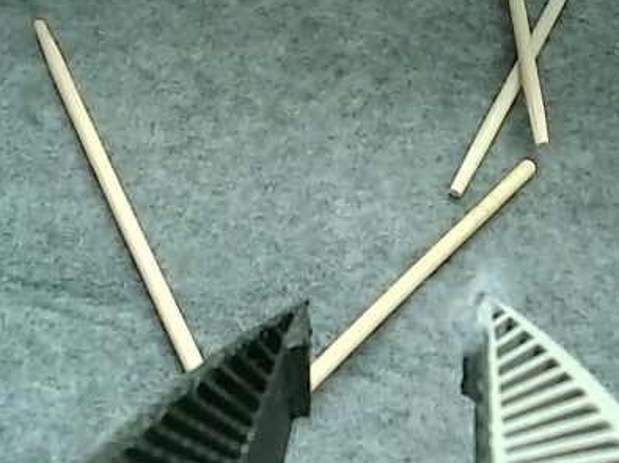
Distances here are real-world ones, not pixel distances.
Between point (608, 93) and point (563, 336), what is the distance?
0.304ft

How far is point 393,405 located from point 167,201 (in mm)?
96

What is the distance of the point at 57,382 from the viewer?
0.208 metres

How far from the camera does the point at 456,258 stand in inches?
8.69

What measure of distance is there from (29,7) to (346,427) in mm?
188

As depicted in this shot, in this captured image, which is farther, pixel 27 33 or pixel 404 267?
pixel 27 33

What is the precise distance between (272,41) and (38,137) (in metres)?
0.086

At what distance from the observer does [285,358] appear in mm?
118

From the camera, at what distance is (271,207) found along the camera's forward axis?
22.9 centimetres

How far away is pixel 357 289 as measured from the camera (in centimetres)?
21.7

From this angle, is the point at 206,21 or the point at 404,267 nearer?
the point at 404,267

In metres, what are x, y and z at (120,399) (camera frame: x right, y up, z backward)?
(-0.053, -0.048, -0.206)

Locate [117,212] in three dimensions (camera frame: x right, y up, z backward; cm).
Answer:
(-6.0, 0.6, -22.6)

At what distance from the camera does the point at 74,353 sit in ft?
0.694

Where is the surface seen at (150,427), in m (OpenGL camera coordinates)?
(-0.021, -0.026, -0.095)

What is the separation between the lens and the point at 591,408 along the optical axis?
94 millimetres

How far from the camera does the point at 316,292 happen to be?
0.711 feet

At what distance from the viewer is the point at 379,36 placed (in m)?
0.256

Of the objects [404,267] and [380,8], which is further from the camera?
[380,8]

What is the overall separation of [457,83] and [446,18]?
1.15 inches

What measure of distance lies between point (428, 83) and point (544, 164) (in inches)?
1.94
